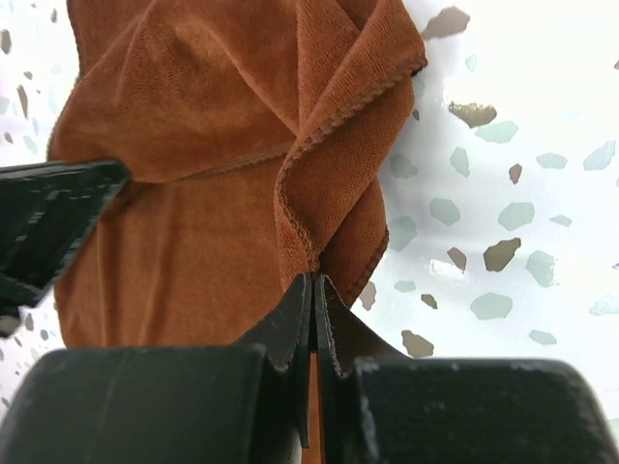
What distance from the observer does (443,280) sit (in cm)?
19.8

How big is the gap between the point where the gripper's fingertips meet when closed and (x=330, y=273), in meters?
0.010

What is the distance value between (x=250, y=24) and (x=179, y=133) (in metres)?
0.070

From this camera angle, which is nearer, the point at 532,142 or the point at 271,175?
the point at 532,142

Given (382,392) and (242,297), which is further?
(242,297)

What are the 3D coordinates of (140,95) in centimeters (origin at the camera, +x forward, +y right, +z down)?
(20.3, -9.5, -7.7)

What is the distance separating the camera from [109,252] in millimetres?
301

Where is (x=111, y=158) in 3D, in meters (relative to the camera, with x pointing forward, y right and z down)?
(0.227, -0.124, -0.048)

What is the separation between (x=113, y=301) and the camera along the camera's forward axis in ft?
1.032

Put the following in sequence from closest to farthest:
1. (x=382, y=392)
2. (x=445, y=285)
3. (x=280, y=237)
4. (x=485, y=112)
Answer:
(x=382, y=392)
(x=280, y=237)
(x=485, y=112)
(x=445, y=285)

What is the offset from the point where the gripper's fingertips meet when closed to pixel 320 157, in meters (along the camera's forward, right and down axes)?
(0.001, 0.003, -0.050)

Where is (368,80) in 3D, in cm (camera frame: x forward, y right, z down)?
(14.6, 2.0, -6.1)

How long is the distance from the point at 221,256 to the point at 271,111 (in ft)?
0.350

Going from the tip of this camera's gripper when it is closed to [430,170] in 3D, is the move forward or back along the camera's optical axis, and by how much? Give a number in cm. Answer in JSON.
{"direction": "forward", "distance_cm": 3.7}

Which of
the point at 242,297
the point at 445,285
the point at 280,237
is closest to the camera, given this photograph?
the point at 280,237

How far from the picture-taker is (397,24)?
0.508 ft

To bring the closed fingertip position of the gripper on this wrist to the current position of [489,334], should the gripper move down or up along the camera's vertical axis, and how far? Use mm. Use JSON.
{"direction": "down", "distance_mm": 32}

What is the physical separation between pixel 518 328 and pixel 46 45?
36.9 centimetres

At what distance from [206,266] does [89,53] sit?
0.511 ft

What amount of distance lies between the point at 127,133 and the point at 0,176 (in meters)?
0.064

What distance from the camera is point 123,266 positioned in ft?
0.992

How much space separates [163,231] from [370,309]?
156 mm

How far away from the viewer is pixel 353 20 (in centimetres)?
17.3

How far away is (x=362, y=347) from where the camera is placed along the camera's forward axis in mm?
81

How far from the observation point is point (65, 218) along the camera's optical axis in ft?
0.651

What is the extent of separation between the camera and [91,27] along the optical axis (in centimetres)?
23.4
